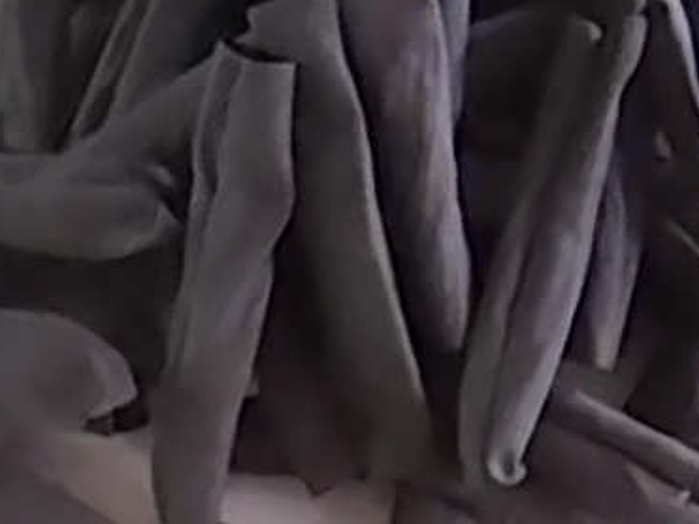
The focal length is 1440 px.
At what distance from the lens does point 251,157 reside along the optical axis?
51.9 cm

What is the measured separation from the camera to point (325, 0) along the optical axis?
518mm

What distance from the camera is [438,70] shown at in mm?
526

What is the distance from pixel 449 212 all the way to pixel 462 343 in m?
0.050

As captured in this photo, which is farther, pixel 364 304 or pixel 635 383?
pixel 635 383

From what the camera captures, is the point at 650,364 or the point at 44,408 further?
the point at 650,364

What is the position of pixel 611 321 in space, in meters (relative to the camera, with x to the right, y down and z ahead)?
(0.103, 0.023, 0.568)

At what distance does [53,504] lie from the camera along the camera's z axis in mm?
551

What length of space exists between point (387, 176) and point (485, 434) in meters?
0.103

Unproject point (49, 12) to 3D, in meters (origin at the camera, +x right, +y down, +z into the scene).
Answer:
(-0.123, -0.103, 0.586)

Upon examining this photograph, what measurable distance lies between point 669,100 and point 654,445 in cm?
13.6

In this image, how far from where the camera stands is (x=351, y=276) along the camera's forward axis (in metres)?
0.539

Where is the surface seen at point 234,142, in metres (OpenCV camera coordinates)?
(-0.042, -0.043, 0.519)

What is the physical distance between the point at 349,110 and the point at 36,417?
0.168 meters

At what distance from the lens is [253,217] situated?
52.4 centimetres

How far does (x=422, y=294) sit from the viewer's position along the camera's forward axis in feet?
1.781

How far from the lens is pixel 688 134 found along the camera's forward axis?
57.8 centimetres

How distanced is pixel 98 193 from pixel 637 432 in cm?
22.3

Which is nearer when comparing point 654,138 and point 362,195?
point 362,195

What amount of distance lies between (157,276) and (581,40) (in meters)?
0.193

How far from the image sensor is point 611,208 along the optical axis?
1.832ft
